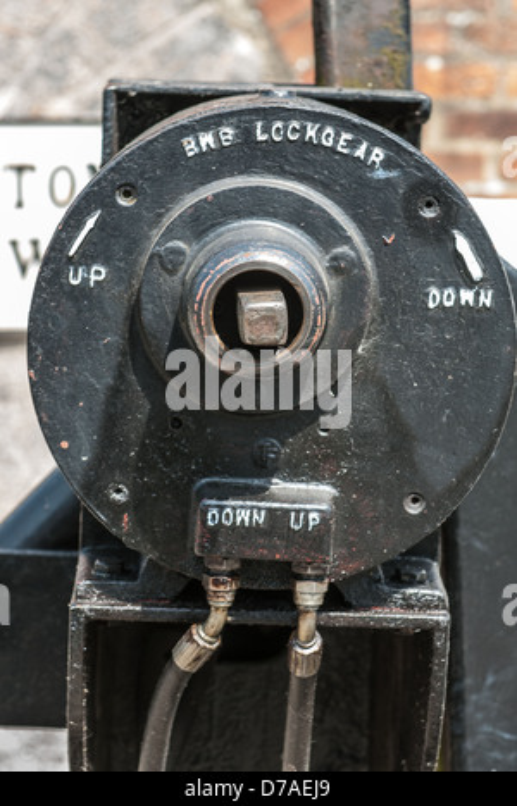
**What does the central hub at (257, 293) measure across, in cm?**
8.0

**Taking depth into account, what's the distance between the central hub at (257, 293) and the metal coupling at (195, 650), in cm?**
22.6

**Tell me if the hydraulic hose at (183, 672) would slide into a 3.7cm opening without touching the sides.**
Yes.

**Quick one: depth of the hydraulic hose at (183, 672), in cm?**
107.3

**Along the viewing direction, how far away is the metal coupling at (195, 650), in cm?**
105.6

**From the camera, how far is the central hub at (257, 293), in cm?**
97.5

